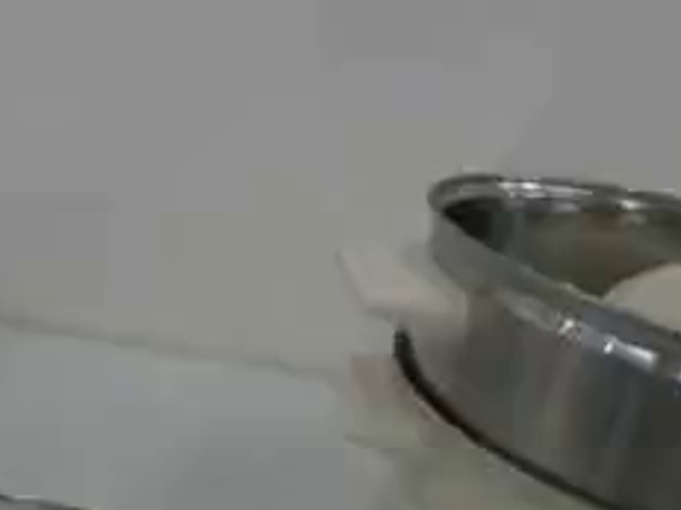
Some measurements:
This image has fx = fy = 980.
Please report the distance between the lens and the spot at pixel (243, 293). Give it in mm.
Depth: 771 mm.
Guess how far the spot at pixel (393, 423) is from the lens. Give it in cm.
Roughly 42.5 cm.
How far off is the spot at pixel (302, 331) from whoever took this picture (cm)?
Its depth is about 78.1 cm.
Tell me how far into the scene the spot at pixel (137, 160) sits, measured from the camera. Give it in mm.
Looks like 739 mm.
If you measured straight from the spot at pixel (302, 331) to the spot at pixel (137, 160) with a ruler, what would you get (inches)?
7.3 in
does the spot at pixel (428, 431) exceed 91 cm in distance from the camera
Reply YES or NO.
NO
